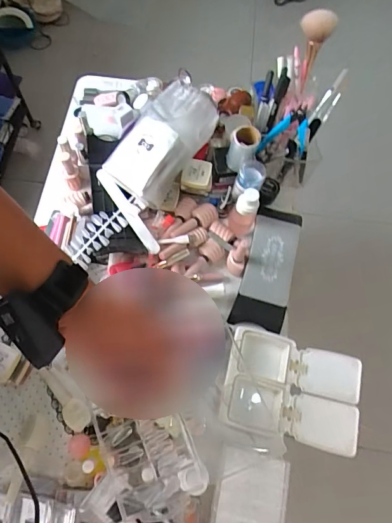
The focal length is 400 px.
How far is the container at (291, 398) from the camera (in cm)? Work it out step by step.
Edge pixels: (224, 376), (359, 412)
True size ≈ 20.2 cm
Size in the image = √((359 − 224)² + (412 − 376)²) = 140 px
Depth = focal length × true size ÷ size in the image = 400 × 20.2 ÷ 140 = 57.7 cm
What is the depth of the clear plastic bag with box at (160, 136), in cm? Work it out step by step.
Edge pixels: (201, 90), (125, 191)
True size ≈ 20.8 cm
Size in the image = √((201 − 125)² + (191 − 90)²) = 126 px
Depth = focal length × true size ÷ size in the image = 400 × 20.8 ÷ 126 = 66.0 cm
